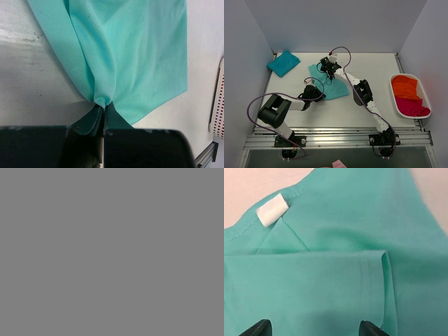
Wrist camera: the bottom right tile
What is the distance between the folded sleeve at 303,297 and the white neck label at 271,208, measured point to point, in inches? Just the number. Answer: 3.2
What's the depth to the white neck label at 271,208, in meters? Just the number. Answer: 0.216
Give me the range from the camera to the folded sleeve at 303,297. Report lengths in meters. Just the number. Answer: 0.205
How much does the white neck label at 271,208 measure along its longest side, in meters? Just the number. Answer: 0.028
